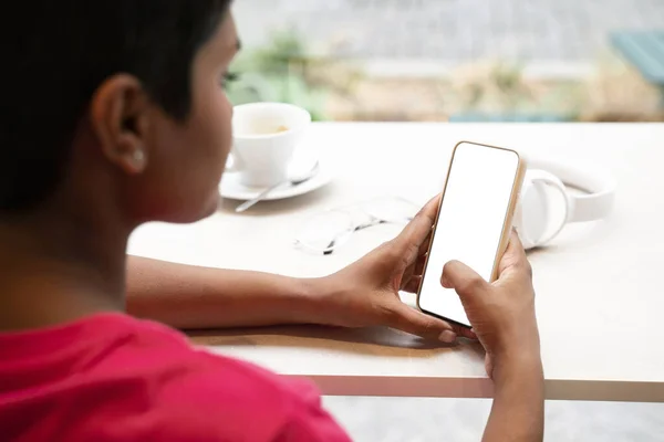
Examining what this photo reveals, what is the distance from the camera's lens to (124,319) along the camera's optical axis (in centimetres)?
40

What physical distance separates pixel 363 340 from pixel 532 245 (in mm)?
232

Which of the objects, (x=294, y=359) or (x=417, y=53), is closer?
(x=294, y=359)

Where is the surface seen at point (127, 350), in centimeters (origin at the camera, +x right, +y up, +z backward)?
(-10, -6, -38)

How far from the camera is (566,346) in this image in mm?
648

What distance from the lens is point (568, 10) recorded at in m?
1.60

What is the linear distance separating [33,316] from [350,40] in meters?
1.39

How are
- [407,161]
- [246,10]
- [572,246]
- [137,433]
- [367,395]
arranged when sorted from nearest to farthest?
[137,433]
[367,395]
[572,246]
[407,161]
[246,10]

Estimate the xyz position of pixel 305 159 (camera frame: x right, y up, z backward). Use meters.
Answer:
(-0.03, 0.08, -1.00)

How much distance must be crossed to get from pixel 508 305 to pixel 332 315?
0.49 ft

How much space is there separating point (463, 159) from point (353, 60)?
1.05 meters

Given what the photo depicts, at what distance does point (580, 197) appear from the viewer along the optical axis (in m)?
0.84

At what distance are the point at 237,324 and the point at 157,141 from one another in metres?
0.31

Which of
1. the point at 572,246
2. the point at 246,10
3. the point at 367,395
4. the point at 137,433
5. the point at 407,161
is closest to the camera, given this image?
the point at 137,433

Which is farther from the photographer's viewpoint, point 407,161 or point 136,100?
point 407,161

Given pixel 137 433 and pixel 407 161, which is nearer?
pixel 137 433

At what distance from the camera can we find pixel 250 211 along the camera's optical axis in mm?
918

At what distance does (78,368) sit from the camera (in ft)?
1.21

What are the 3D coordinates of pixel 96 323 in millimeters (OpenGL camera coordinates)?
(-116, -51, -387)

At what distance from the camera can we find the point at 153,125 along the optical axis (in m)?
0.41

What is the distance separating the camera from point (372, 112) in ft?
5.66

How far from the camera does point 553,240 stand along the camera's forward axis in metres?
0.83

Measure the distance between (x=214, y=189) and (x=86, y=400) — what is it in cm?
17
